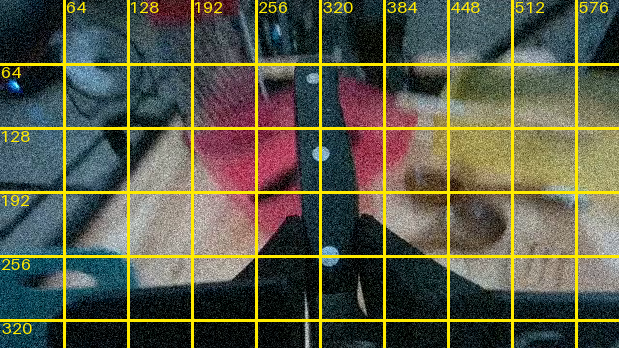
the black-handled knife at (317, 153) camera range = 11 cm
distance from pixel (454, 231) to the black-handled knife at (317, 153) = 27 cm
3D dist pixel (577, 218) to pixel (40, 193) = 233 cm
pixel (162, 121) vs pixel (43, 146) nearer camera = Pixel (162, 121)
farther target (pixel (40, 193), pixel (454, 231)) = Pixel (40, 193)
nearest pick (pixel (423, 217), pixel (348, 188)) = Pixel (348, 188)
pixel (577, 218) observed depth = 34 cm
